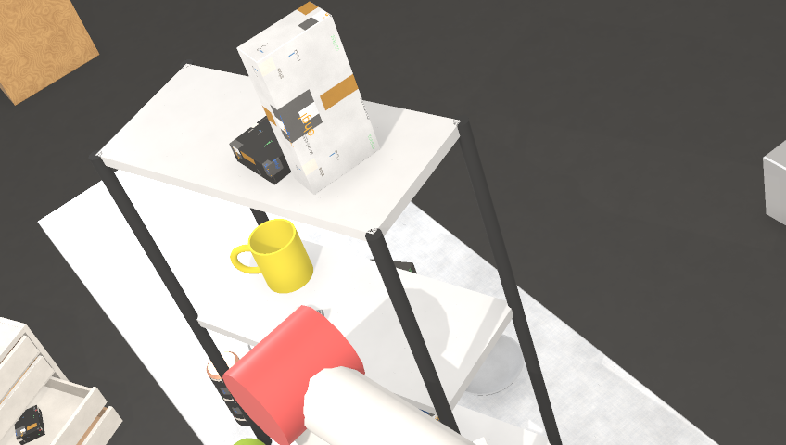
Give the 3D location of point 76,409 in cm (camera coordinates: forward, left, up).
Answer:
(291.8, 80.3, -47.4)

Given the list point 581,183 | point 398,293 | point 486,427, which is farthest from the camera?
point 581,183

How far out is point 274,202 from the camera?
1221 millimetres

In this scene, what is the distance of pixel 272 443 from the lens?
1777mm

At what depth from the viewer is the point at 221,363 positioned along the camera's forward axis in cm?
163.5

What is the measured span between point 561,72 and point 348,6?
1002 millimetres

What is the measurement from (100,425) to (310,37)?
2.103 meters

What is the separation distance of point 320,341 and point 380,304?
295 millimetres

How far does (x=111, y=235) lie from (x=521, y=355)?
92.3 centimetres

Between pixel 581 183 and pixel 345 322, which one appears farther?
pixel 581 183

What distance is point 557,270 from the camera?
3152 millimetres

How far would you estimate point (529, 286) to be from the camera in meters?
3.138

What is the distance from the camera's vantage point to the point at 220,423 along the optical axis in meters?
1.853

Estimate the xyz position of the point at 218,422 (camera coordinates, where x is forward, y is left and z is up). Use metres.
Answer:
(1.856, 0.282, -0.322)

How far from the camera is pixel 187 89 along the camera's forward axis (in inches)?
55.75

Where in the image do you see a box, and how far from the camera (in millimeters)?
(310, 96), 1148 millimeters

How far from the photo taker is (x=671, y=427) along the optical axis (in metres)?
1.627

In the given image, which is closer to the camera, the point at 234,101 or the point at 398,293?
the point at 398,293
